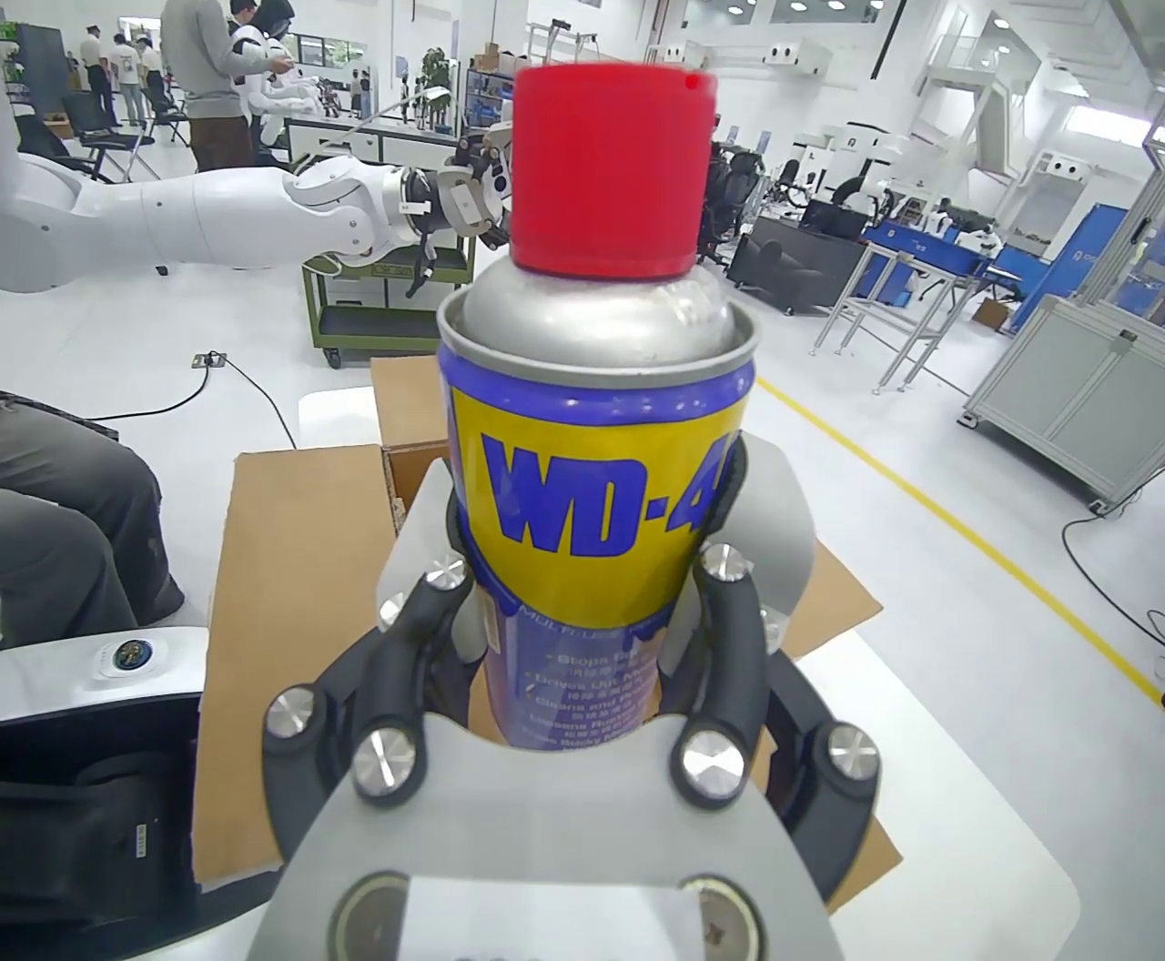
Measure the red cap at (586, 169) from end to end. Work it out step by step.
True size ≈ 3.2 cm
Opposite edges: (513, 165), (705, 176)
Size in pixels = √((705 - 513)² + (176 - 165)²) = 192 px
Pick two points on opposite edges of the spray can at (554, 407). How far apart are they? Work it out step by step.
True size ≈ 5.7 cm
Opposite edges: (448, 420), (751, 385)
Size in pixels = √((751 - 448)² + (420 - 385)²) = 305 px
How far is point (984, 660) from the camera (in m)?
1.315
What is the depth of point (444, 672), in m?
0.083
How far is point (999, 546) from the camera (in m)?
1.808
